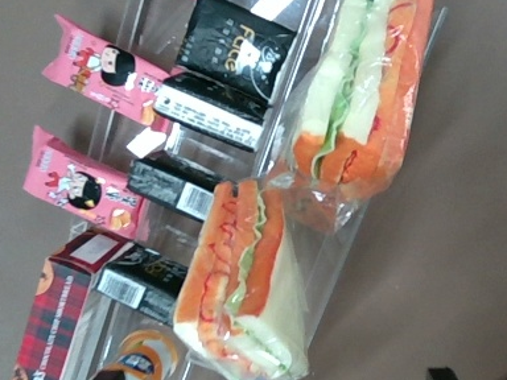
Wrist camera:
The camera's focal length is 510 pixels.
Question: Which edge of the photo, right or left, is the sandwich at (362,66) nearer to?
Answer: Right

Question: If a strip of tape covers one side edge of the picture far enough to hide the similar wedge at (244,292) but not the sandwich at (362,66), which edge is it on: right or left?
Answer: Left

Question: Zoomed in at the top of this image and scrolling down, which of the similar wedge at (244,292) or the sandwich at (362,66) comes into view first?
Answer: The sandwich

